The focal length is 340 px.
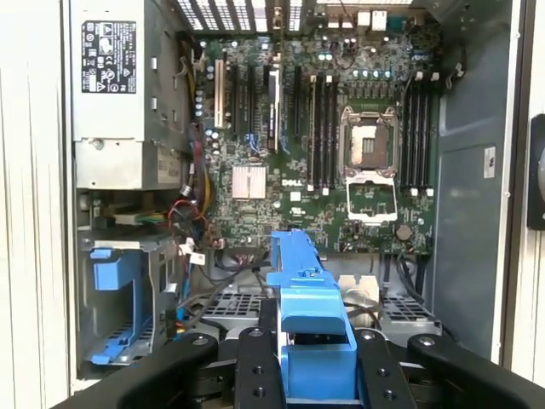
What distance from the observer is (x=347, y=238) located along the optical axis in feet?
1.51

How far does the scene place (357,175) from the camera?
44.5cm

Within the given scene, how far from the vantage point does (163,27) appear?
1.137 ft

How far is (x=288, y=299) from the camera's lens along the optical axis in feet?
0.36

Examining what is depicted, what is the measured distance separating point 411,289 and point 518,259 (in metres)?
0.18

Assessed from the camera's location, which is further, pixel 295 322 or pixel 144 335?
pixel 144 335

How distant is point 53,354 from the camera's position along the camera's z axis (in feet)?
1.05

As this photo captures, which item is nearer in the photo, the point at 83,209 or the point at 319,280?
the point at 319,280

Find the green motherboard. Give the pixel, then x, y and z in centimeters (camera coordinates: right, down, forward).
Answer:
(324, 145), at (6.9, -8.5, 44.8)

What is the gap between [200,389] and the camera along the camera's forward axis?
0.335 ft

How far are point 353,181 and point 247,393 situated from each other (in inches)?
15.30

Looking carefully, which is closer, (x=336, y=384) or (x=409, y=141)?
(x=336, y=384)

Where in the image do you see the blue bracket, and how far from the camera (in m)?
(308, 328), 0.101 m

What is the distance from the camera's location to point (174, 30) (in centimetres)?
38.2

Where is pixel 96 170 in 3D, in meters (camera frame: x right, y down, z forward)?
(-0.163, -0.036, 0.311)

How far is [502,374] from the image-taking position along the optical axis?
0.294ft

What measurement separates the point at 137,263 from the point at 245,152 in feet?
0.64

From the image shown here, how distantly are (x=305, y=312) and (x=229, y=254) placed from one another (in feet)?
1.24

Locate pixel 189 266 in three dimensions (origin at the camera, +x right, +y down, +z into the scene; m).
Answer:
(-0.100, 0.069, 0.407)
